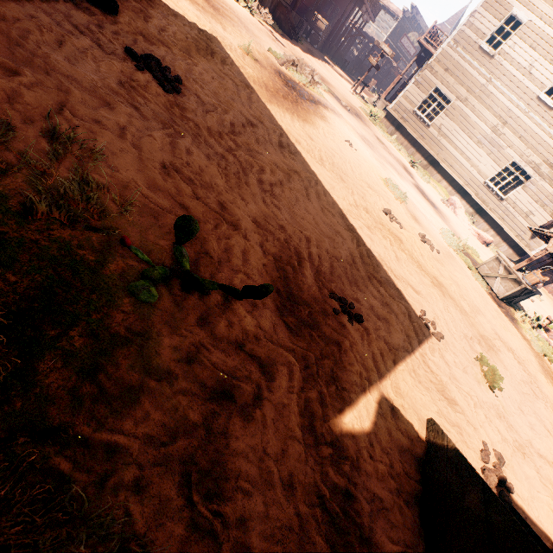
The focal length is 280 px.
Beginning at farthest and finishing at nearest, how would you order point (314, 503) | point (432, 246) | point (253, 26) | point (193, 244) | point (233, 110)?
1. point (253, 26)
2. point (432, 246)
3. point (233, 110)
4. point (193, 244)
5. point (314, 503)

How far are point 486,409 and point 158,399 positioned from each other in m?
4.50

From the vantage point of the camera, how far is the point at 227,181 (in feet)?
10.7

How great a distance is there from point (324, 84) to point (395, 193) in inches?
382

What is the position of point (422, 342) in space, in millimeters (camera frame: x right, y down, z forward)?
(2087, 947, 3963)

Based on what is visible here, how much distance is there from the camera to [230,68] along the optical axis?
6.24m

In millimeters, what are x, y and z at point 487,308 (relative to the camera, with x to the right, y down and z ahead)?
(5399, 806, 7066)

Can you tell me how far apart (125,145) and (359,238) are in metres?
3.72

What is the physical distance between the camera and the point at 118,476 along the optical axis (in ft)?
3.73

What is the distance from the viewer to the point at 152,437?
1.29 metres

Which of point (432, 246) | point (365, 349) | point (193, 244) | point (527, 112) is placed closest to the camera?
point (193, 244)

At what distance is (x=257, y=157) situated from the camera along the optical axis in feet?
14.4

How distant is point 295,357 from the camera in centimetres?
218

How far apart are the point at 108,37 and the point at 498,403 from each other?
7616mm

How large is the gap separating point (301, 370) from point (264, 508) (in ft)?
3.00

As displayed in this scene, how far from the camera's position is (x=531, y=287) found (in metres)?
8.26

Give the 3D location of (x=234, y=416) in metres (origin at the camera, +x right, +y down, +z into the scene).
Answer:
(-0.24, 0.79, 1.57)

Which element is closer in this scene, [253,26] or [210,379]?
[210,379]

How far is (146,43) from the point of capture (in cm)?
446

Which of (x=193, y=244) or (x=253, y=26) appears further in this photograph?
(x=253, y=26)

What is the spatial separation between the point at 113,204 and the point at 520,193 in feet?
64.8

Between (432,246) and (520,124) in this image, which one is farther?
(520,124)

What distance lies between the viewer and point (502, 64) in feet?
46.5
